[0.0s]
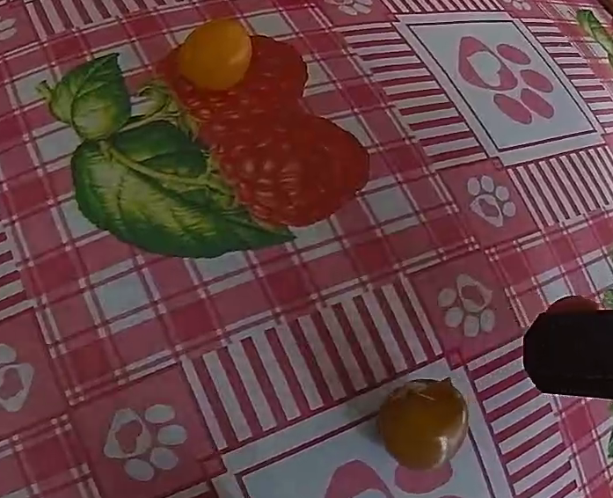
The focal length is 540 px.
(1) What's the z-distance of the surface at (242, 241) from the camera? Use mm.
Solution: around 145 millimetres
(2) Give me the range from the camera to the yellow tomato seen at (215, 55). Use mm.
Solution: around 152 millimetres
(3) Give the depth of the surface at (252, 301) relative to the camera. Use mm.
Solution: around 139 millimetres
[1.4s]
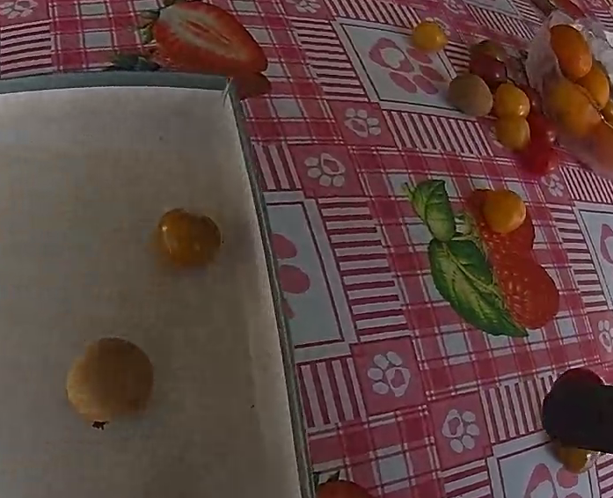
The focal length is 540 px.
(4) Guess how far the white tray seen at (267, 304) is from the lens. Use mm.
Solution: around 175 millimetres
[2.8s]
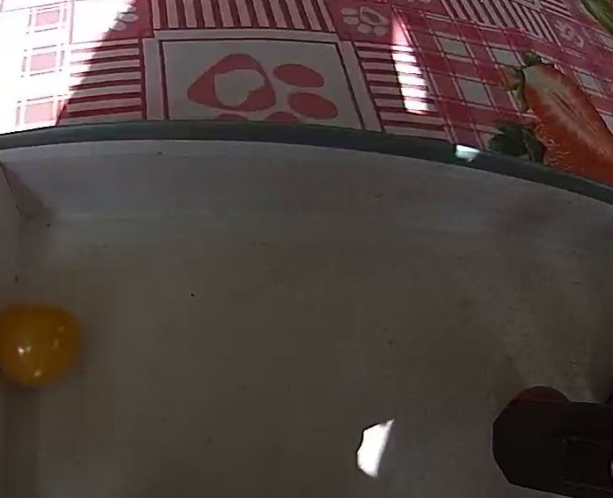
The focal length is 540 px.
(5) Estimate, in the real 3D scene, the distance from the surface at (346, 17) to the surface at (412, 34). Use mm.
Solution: around 28 millimetres
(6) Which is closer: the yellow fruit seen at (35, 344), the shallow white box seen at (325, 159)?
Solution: the yellow fruit
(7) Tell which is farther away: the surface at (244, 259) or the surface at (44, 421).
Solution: the surface at (244, 259)
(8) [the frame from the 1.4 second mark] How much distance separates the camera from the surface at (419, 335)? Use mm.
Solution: around 226 millimetres
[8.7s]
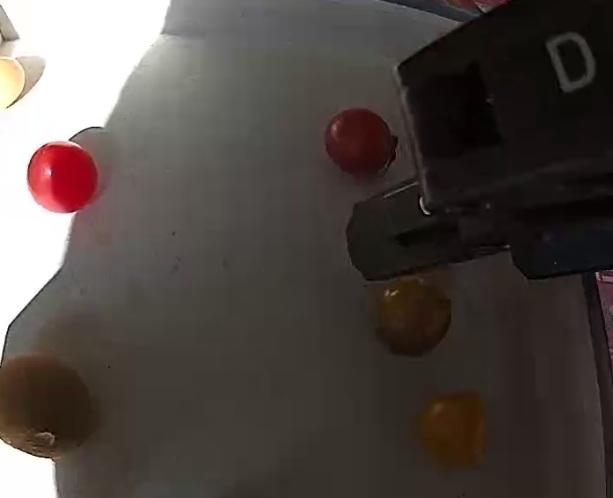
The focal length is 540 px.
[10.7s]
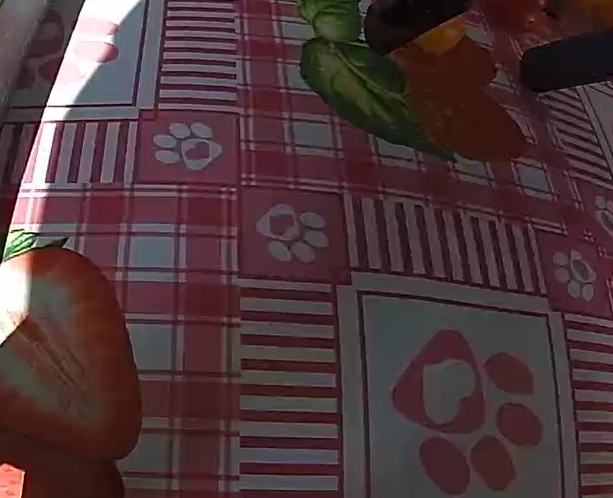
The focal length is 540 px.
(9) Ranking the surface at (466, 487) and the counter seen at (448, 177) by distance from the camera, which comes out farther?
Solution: the counter seen at (448, 177)
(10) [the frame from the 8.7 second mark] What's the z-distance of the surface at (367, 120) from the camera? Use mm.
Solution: around 179 millimetres
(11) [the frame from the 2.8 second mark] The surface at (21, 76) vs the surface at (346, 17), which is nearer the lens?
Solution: the surface at (21, 76)
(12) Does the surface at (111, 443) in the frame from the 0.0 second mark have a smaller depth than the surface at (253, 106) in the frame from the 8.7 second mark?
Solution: yes
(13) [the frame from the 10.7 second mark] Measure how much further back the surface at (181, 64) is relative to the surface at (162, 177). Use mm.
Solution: around 23 millimetres
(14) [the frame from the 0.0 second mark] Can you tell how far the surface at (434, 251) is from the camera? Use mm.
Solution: around 160 millimetres
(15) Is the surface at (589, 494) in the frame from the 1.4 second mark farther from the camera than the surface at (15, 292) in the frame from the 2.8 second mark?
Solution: yes
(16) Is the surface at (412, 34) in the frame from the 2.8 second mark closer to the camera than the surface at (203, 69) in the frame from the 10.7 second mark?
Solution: no
